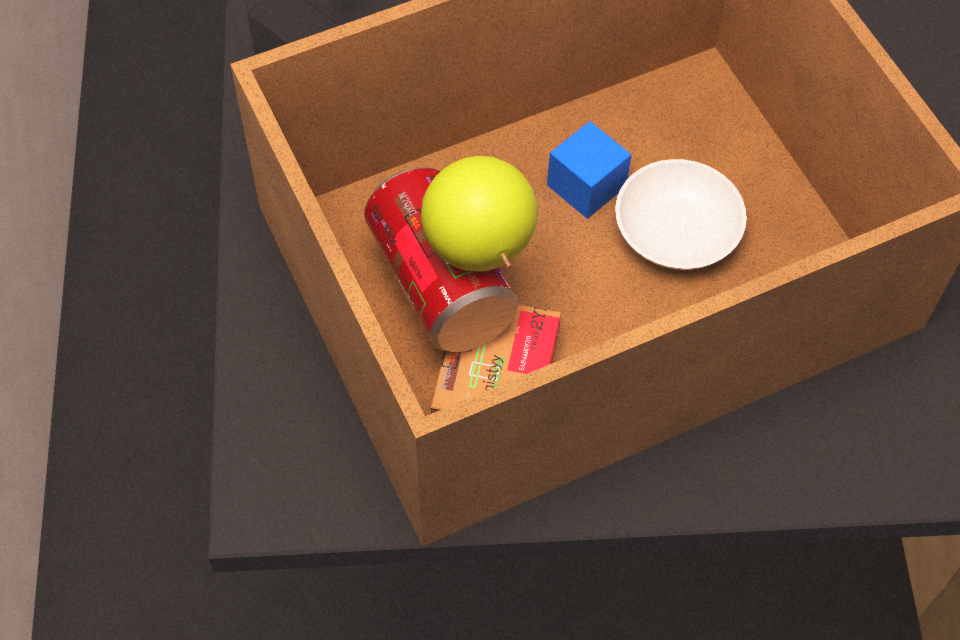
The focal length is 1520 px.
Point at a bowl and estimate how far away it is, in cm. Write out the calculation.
Pixel: (680, 214)
Edges: (616, 214), (745, 214)
Size in the image = 745 - 616 = 129 px
True size: about 9.5 cm
Distance from the camera = focal length * true size / size in the image = 1520 * 9.5 / 129 = 111.9 cm
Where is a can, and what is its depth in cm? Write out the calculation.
Pixel: (430, 280)
Edges: (391, 176), (487, 342)
Size in the image = sqrt((487 - 391)^2 + (342 - 176)^2) = 192 px
True size: about 13.4 cm
Distance from the camera = focal length * true size / size in the image = 1520 * 13.4 / 192 = 106.1 cm
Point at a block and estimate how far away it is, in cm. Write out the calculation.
Pixel: (588, 169)
Edges: (563, 197), (612, 139)
Size in the image = sqrt((612 - 563)^2 + (197 - 139)^2) = 76 px
True size: about 5.7 cm
Distance from the camera = focal length * true size / size in the image = 1520 * 5.7 / 76 = 114.0 cm
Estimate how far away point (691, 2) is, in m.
1.16
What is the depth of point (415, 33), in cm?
104.5
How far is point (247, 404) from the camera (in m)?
1.07
